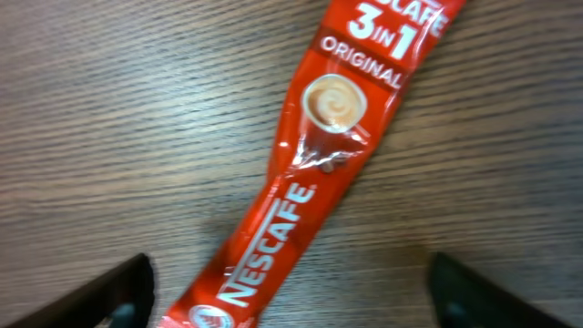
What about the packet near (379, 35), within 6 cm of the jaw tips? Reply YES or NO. NO
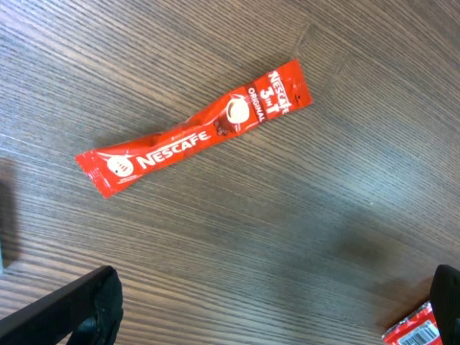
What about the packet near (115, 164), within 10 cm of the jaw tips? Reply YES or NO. NO
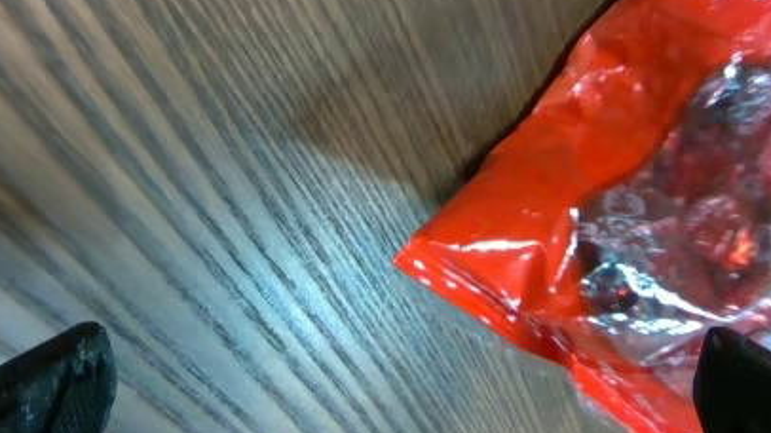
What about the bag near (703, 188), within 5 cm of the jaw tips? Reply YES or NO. NO
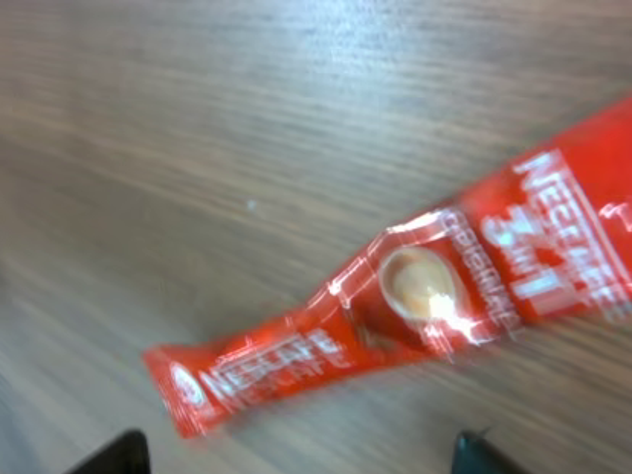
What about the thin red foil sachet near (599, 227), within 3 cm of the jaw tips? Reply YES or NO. NO
